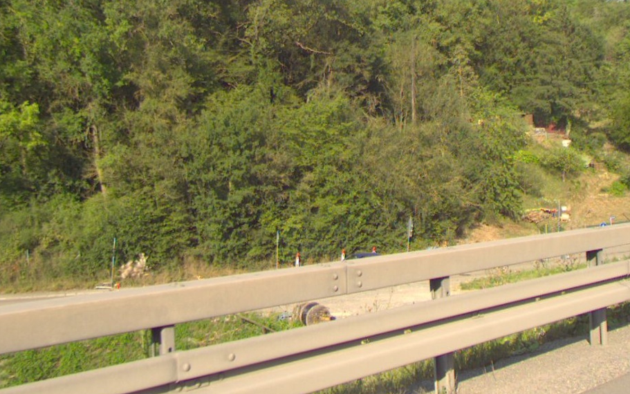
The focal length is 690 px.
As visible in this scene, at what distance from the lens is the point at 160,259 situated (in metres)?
45.1

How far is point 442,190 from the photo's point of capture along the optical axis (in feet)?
164

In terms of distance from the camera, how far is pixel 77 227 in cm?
4365

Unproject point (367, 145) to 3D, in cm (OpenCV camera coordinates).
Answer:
(380, -361, 4987)

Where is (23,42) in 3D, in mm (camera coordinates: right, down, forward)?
(-21862, -11133, 50465)

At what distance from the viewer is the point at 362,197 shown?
49293 mm

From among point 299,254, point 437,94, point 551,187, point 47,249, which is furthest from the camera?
point 551,187

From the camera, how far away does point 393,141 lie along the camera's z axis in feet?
158

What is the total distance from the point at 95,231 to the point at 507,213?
38.3m

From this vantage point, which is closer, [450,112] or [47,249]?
[47,249]

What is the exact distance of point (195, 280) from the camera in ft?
148

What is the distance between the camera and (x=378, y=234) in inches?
2006

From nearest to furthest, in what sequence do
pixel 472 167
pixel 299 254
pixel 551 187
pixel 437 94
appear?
pixel 299 254, pixel 472 167, pixel 437 94, pixel 551 187

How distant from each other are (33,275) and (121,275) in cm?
533

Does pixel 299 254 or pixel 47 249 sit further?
pixel 299 254

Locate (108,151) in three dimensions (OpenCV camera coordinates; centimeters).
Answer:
(-1426, -307, 4692)

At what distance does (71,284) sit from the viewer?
42408 millimetres

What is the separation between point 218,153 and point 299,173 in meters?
10.6

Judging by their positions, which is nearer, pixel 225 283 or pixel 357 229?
pixel 225 283

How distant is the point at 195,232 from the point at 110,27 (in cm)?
1432

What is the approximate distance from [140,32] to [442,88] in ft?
85.7

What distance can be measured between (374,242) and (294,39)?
21.0 metres

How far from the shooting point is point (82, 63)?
43862 mm
